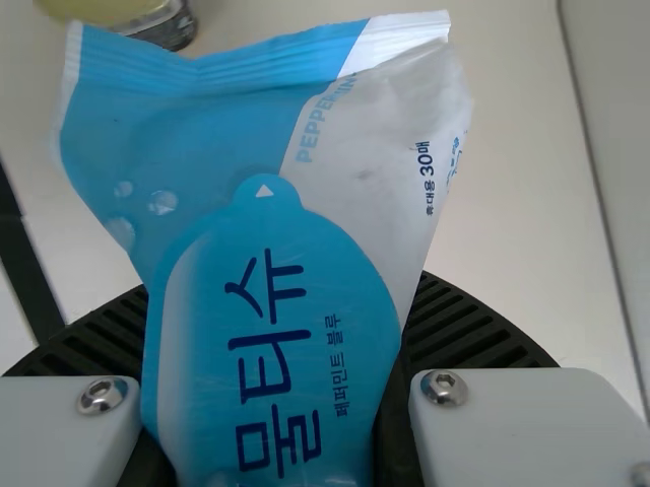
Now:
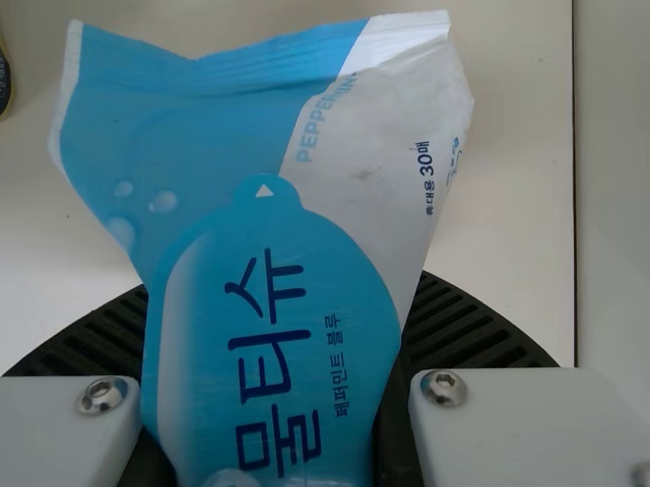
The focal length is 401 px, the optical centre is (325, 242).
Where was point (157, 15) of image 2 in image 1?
out of view
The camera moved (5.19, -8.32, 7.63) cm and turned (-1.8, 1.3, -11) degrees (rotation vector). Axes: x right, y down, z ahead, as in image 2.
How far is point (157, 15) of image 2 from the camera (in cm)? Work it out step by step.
In image 1: out of view, so can't triangulate
Depth by eye ~ 11.4 cm
